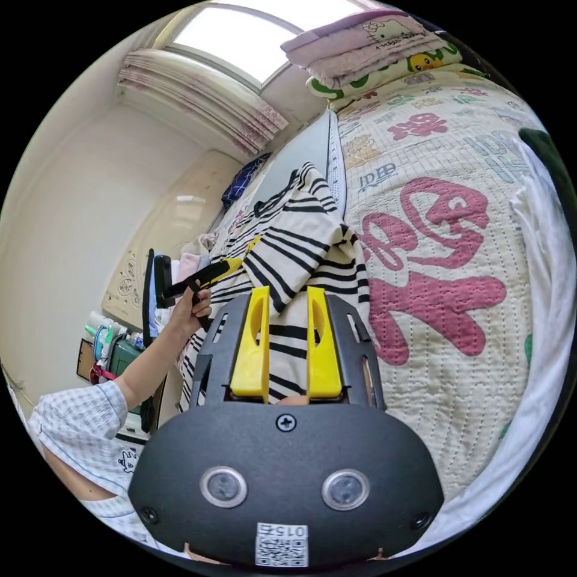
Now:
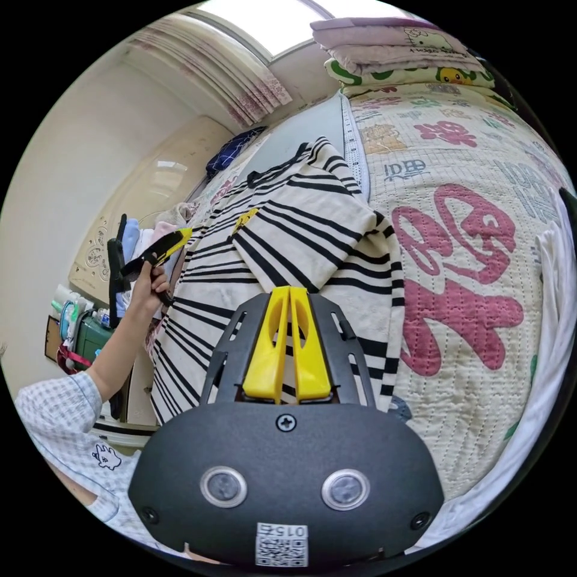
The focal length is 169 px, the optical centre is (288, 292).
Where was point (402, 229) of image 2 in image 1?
[371, 235]
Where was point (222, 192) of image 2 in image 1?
[237, 221]
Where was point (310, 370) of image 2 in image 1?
moved
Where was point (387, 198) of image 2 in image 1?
[358, 209]
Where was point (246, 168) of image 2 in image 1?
[254, 197]
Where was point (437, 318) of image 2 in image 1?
[401, 309]
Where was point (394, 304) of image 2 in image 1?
[360, 301]
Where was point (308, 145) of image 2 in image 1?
[297, 172]
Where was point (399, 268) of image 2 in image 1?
[363, 269]
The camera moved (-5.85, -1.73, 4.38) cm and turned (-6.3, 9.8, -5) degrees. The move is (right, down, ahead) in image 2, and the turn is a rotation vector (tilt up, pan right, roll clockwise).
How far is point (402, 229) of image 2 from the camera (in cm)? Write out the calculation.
In image 1: (371, 235)
Lens distortion: too large to triangulate
Depth ≈ 18.0 cm
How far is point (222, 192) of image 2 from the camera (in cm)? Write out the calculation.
In image 1: (237, 221)
Lens distortion: too large to triangulate
Depth ≈ 74.7 cm
